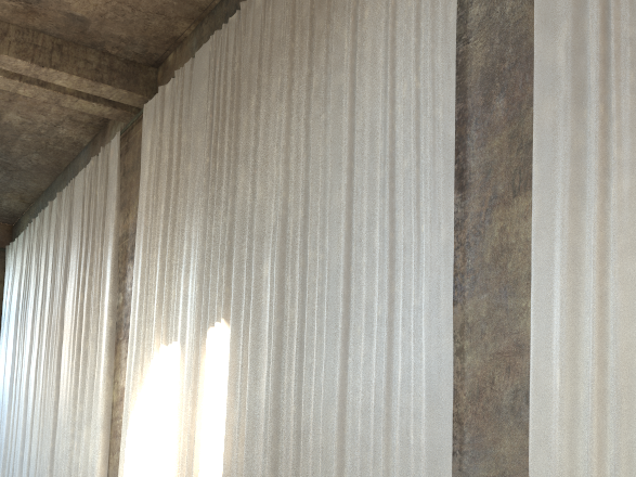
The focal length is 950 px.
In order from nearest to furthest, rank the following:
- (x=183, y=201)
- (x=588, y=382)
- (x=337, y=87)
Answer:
1. (x=588, y=382)
2. (x=337, y=87)
3. (x=183, y=201)

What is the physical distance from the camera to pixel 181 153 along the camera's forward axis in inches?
558

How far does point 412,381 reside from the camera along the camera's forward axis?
835cm

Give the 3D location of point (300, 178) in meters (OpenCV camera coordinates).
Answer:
(-0.20, -0.65, 10.89)

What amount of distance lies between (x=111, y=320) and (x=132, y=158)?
2.80 m

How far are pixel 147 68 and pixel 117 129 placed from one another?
5.96ft

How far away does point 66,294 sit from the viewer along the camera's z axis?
1798 cm

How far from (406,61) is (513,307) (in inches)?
114

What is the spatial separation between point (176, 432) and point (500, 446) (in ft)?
19.9

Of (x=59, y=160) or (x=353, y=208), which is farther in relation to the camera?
(x=59, y=160)

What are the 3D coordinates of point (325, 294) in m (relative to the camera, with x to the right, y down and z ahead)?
(0.08, 0.57, 9.87)

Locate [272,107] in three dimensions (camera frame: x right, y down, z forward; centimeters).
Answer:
(-55, -153, 1186)

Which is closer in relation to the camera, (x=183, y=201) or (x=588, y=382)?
(x=588, y=382)

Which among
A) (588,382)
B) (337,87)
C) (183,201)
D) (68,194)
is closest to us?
(588,382)

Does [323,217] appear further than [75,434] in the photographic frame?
No

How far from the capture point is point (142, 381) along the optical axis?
45.5 feet

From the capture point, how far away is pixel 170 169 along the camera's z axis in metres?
14.5

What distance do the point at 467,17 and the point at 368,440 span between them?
12.8 feet

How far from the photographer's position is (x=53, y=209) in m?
19.8

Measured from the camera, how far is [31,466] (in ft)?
59.3

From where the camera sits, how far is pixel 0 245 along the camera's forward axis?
76.4 feet

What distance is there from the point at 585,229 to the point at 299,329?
3.89 m

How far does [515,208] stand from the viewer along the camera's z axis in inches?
314
